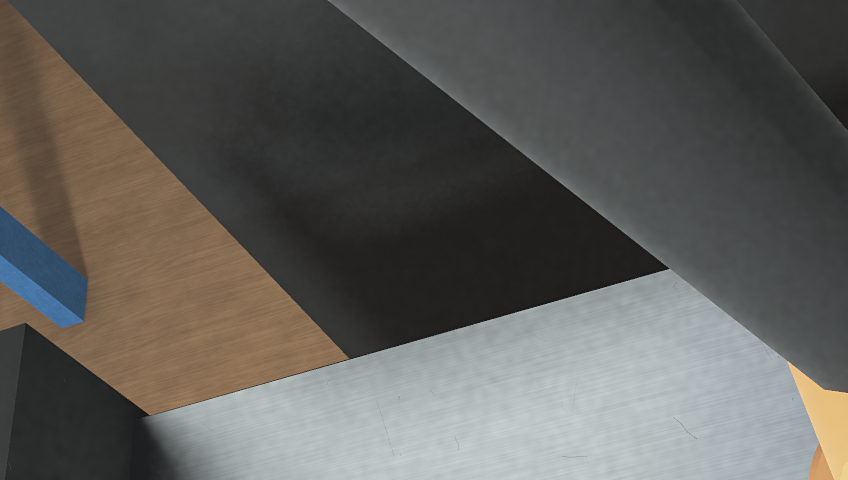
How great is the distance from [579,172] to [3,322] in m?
2.002

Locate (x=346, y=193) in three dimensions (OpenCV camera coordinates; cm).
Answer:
(-6.3, -3.8, 99.2)

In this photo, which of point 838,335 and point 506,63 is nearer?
point 506,63

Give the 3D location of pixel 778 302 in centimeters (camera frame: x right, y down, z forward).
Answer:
(9.6, 1.7, 33.0)

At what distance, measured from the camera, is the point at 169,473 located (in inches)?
28.60

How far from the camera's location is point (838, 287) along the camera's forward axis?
329 mm

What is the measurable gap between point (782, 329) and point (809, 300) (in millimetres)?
18

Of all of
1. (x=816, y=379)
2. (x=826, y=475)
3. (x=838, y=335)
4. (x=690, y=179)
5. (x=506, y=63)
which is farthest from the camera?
(x=826, y=475)

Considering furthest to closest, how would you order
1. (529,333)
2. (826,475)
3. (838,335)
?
(529,333), (826,475), (838,335)

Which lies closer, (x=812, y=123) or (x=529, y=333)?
(x=812, y=123)

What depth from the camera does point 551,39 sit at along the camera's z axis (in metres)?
0.239

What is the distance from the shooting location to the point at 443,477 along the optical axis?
2.146 ft

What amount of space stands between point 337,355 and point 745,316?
1483 mm

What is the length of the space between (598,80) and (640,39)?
0.012 meters

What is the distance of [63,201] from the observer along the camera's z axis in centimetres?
223.1

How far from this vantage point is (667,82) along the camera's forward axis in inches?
10.17

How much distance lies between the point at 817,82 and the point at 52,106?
1.797 metres

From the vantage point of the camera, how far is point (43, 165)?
230.9 cm

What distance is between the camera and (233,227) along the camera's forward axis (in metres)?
1.016

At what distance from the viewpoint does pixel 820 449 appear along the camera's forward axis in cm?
55.0

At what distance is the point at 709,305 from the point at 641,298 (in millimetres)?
38

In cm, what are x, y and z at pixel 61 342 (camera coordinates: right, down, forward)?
(-60.5, 17.1, 204.1)
